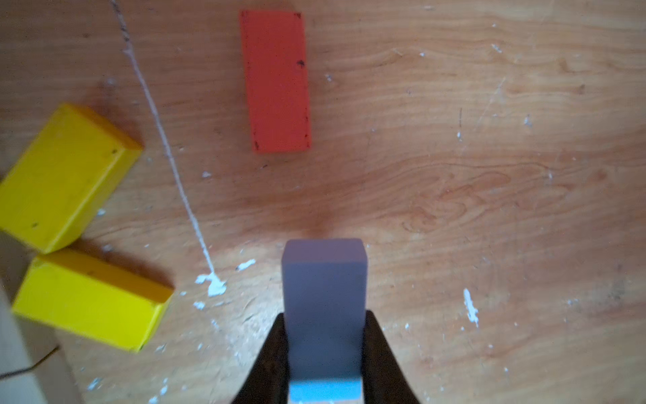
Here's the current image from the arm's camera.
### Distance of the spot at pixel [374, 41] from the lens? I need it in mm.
The spot at pixel [374, 41] sits about 125 mm away.

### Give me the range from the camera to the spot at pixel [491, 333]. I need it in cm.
The camera is 16.9 cm from the spot at pixel [491, 333].

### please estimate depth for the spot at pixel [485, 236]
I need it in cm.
Close to 15.6 cm.

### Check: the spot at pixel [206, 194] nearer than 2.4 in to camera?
No

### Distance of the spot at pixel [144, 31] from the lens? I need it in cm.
Roughly 10.7 cm.

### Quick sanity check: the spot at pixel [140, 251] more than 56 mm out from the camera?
Yes

